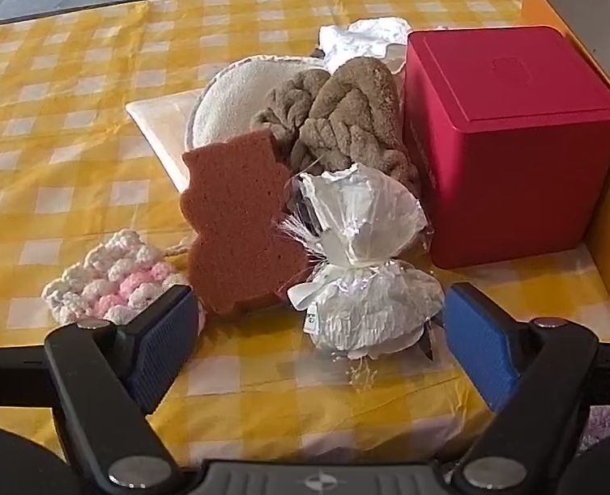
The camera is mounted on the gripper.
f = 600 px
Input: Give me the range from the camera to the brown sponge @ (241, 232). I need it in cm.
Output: About 37.5 centimetres
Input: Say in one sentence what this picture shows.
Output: The picture shows a gripper in front of assorted household items, including a sponge, a cloth and a red box, on a checked tablecloth.
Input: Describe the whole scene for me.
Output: A gripper with blue pads reaches toward a group of objects on a yellow and white checked tablecloth. A reddish-brown sponge, a white bundle in clear wrapping and a folded brown cloth sit near the middle, with a round off-white pad behind them. A closed red box stands on the right, and a bumpy pink and white knitted piece lies on the left.
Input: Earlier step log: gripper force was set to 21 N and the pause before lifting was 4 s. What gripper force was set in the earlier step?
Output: The gripper force was set to 21 N.
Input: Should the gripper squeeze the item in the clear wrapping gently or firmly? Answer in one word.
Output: Gently
